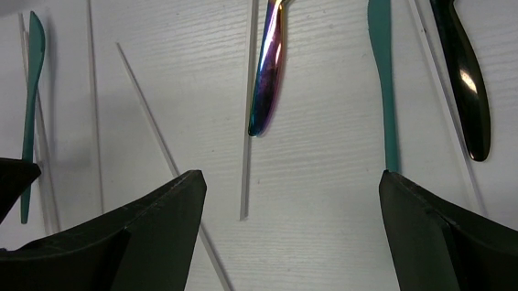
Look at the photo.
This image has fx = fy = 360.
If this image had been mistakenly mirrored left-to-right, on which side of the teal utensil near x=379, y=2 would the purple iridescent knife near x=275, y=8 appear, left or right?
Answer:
right
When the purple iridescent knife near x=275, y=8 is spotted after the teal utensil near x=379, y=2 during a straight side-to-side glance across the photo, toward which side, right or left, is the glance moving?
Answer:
left
